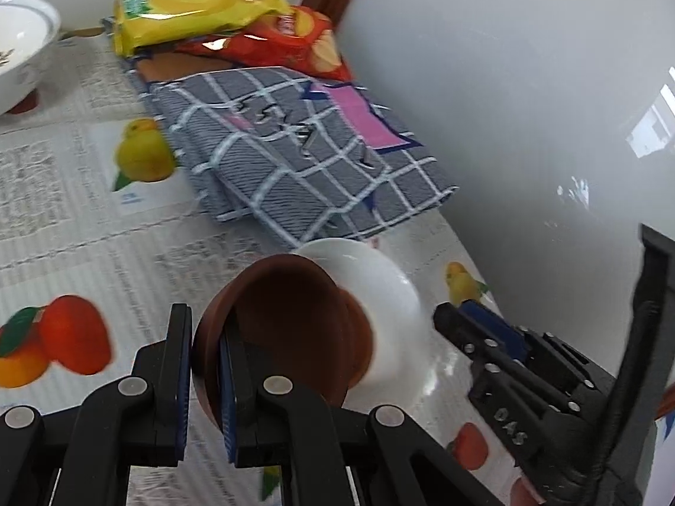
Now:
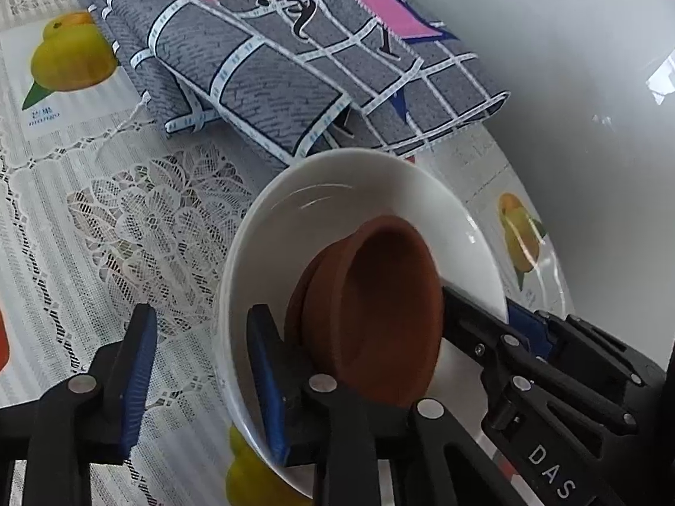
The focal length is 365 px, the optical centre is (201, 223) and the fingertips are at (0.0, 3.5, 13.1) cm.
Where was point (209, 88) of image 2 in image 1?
[252, 198]
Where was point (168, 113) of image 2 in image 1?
[221, 208]
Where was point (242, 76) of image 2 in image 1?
[274, 193]
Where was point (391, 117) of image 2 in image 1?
[363, 212]
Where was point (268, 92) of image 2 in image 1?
[288, 204]
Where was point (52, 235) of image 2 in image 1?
[145, 281]
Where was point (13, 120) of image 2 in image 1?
[107, 198]
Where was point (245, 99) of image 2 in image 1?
[274, 207]
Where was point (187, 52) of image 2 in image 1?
[239, 172]
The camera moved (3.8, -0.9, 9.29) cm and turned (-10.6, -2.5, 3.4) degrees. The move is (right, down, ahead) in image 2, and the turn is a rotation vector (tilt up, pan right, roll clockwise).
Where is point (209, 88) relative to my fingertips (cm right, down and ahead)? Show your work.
In image 1: (252, 198)
Lens distortion: small
With the camera's turn undone = (252, 198) rotated by (10.6, 2.5, -3.4) degrees = (267, 124)
Disparity in x = 267 - 209 = 58 px
Pixels from centre = 267 - 201 = 66 px
Depth = (focal length * move right - pixels from centre * move ahead) / disparity = (365 * 3.8 - 66 * 9.29) / 58 = (1387 - 613.14) / 58 = 773.86 / 58 = 13.3 cm
Right of the camera ≈ 0.3 cm
Down from the camera ≈ -5.2 cm
From the fingertips = (right, down, depth) - fingertips = (0.3, -5.2, 13.3) - (0.0, 3.5, 13.1) = (0.3, -8.7, 0.2) cm
Between the fingers? no
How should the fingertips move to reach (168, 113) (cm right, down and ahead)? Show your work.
In image 1: (221, 208)
Lens distortion: small
With the camera's turn undone = (221, 208) rotated by (10.6, 2.5, -3.4) degrees = (235, 137)
Disparity in x = 235 - 168 = 67 px
Pixels from centre = 235 - 201 = 34 px
Depth = (focal length * move right - pixels from centre * move ahead) / disparity = (365 * 3.8 - 34 * 9.29) / 67 = (1387 - 315.86) / 67 = 1071.14 / 67 = 16.0 cm
Right of the camera ≈ -1.5 cm
Down from the camera ≈ -5.0 cm
From the fingertips = (right, down, depth) - fingertips = (-1.5, -5.0, 16.0) - (0.0, 3.5, 13.1) = (-1.5, -8.5, 2.9) cm
Between the fingers? no
